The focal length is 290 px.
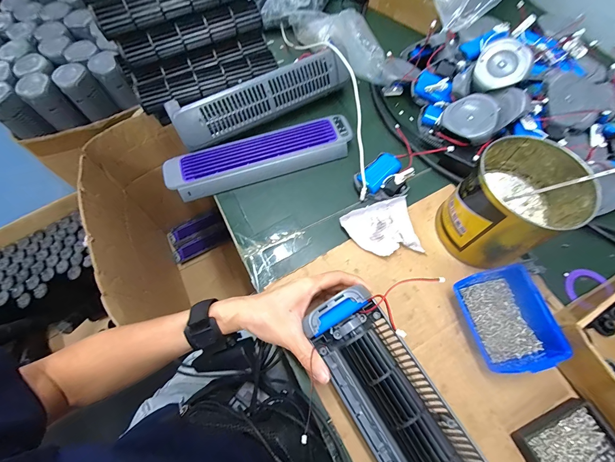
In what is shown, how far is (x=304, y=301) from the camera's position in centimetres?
31.7

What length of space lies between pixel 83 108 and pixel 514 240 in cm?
92.4

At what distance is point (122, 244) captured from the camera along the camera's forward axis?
769mm

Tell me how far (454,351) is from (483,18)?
0.574m

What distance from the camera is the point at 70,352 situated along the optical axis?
0.292 m

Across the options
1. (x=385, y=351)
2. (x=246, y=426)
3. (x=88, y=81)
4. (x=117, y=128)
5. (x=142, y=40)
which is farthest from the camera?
(x=117, y=128)

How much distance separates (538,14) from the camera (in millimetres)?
577

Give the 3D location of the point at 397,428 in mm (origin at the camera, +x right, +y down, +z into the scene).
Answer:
(86, 189, 278)

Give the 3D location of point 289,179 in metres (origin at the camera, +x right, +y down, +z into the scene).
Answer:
(-0.028, -0.083, 0.472)

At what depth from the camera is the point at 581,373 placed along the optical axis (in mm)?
346

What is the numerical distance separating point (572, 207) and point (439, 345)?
22.3 cm

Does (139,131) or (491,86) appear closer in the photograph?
(491,86)

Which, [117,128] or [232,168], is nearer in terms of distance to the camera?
[232,168]

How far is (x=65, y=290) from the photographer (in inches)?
34.30

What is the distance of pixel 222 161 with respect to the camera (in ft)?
1.507

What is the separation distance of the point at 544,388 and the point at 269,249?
37.5cm

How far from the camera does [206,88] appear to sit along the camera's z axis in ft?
1.514

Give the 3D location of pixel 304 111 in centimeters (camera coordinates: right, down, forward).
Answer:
(-0.6, -21.4, 52.2)

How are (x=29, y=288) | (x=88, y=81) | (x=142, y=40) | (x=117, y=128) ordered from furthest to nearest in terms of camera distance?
(x=29, y=288), (x=117, y=128), (x=88, y=81), (x=142, y=40)

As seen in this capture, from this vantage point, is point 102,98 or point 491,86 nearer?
point 491,86

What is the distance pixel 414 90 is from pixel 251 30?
288 millimetres

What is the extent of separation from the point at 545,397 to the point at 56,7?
127.8 cm

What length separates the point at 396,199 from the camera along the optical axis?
43.0 centimetres
